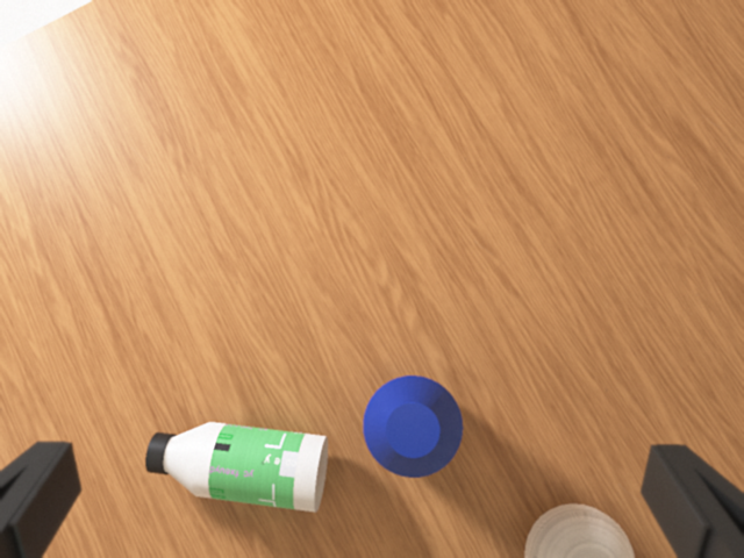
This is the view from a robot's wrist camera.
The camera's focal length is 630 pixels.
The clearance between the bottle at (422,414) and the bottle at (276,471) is 3.4 cm.
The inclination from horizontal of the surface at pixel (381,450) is 58°.
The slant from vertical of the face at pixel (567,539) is 51°.
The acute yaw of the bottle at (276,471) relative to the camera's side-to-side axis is 7°.
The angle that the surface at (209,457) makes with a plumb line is 79°.
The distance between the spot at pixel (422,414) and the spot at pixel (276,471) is 14.5 cm.
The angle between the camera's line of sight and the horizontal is 79°.
